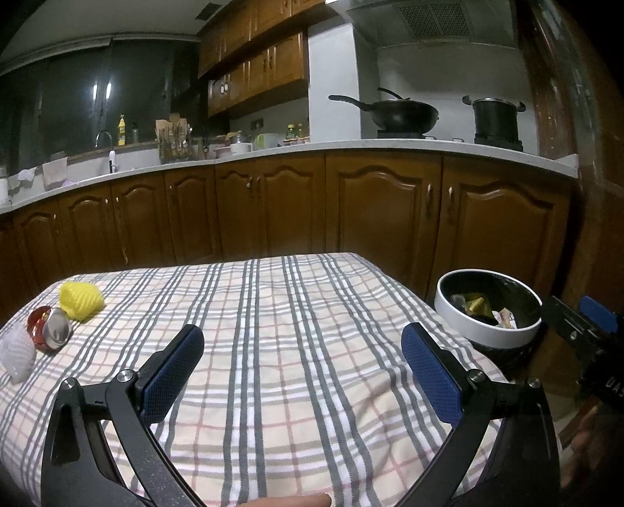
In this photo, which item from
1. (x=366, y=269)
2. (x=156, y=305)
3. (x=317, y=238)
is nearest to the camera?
(x=156, y=305)

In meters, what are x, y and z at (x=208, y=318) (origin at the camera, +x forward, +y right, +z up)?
(0.325, -0.134, -0.089)

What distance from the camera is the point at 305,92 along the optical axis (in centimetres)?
139.5

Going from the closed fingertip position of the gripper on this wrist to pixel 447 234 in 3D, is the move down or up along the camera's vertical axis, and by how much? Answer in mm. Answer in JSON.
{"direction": "up", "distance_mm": 107}

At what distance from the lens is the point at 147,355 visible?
237 mm

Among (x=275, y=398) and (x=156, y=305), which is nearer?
(x=275, y=398)

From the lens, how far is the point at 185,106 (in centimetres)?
175.9

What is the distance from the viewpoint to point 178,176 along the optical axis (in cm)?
132.6

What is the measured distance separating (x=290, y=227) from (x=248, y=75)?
4.282ft

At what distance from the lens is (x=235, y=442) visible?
14.6 centimetres

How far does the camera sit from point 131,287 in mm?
398

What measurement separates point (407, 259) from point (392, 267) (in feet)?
0.23

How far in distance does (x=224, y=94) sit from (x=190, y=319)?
2.07 metres

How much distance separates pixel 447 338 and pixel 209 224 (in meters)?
1.58

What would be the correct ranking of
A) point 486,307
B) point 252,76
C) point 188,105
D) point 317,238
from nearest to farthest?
point 486,307
point 317,238
point 252,76
point 188,105

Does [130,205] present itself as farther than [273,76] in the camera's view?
No

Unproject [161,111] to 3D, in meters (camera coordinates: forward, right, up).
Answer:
(1.599, -1.237, 1.296)

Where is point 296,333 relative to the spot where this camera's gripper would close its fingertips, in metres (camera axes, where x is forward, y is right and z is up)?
(0.165, -0.004, -0.063)

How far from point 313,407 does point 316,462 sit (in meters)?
0.06

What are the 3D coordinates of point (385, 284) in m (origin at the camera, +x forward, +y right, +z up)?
(0.383, 0.144, -0.046)

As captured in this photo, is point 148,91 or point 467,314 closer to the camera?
point 467,314

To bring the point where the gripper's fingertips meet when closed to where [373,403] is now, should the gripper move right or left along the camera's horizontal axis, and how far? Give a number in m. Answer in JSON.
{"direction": "right", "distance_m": 0.066}

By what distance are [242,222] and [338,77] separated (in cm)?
102.0

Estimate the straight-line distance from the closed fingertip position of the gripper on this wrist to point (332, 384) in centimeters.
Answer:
12.7

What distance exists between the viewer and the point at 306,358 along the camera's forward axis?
0.25 meters

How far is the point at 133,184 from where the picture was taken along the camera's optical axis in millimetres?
1123

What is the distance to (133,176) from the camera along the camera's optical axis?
3.639 feet
